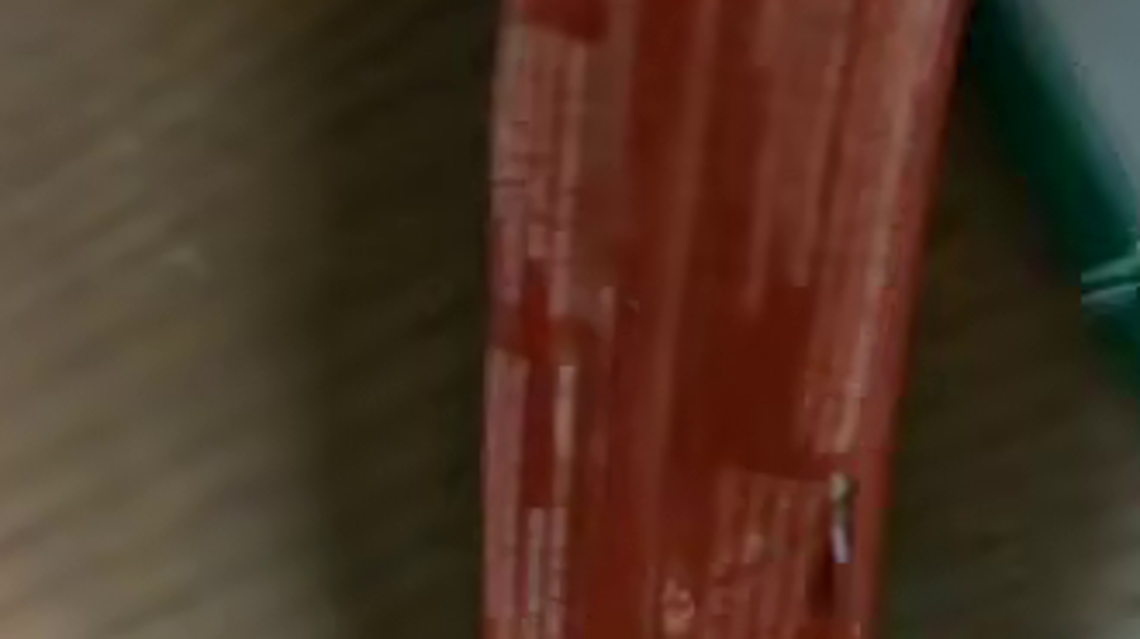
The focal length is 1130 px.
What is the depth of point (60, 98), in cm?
9.0
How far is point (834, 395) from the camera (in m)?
0.075
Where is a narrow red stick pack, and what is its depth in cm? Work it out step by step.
Position in the image: (709, 364)
Edges: (483, 453), (890, 474)
Apparent size = √((890 − 483)² + (474 − 453)²) = 408 px
Physical size ≈ 2.9 cm
Depth = focal length × physical size / apparent size = 1130 × 2.9 / 408 = 8.0 cm
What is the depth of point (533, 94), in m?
0.071
